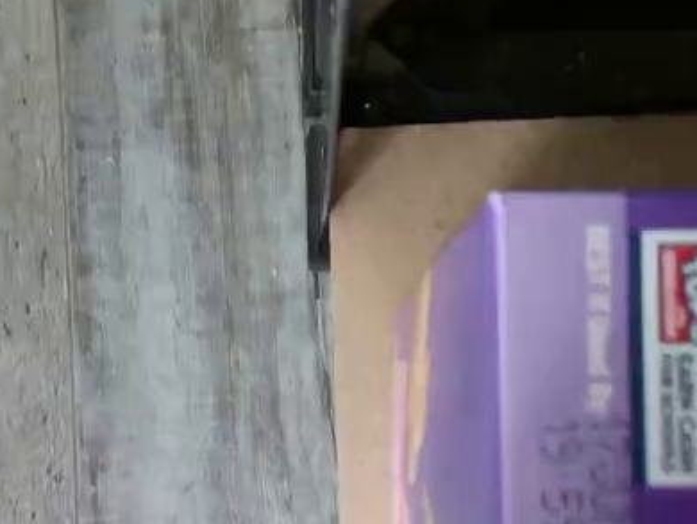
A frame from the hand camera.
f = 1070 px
(1) Tell me if the spot at (x=647, y=63) is farther away than the spot at (x=324, y=388). Write 1 for yes and 0 for no.
Solution: 0
(2) Tell me if the spot at (x=526, y=281) is farther away than the spot at (x=646, y=67). Write 1 for yes and 0 for no.
Solution: 0
(3) Tell me if the spot at (x=454, y=521) is farther away than the spot at (x=372, y=86). Write 1 for yes and 0 for no.
Solution: 0
(4) How far is the spot at (x=647, y=63) to the spot at (x=324, y=388)? Answer in mm. A rough figure will do. Reply in plain English.
Solution: The direct distance between the spot at (x=647, y=63) and the spot at (x=324, y=388) works out to 163 mm.
(5) how far the spot at (x=526, y=281) from the spot at (x=372, y=86)
Answer in mm. A rough figure will do. Reply in plain English.
Solution: The estimated distance from the spot at (x=372, y=86) to the spot at (x=526, y=281) is 186 mm.
